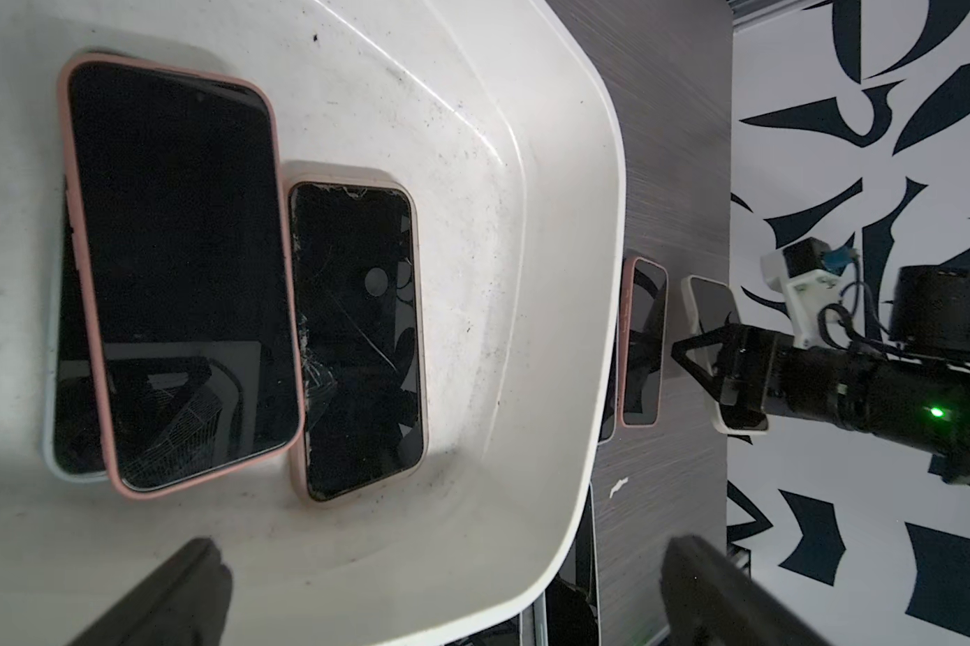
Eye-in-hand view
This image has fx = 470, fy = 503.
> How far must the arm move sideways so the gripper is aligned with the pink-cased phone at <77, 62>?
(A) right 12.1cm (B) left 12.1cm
(B) left 12.1cm
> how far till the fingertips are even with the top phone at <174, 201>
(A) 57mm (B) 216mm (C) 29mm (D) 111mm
(D) 111mm
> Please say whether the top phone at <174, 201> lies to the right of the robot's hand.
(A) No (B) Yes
(A) No
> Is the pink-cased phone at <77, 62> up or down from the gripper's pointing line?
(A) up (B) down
(A) up
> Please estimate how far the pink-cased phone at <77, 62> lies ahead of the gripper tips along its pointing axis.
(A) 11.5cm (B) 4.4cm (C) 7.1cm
(A) 11.5cm
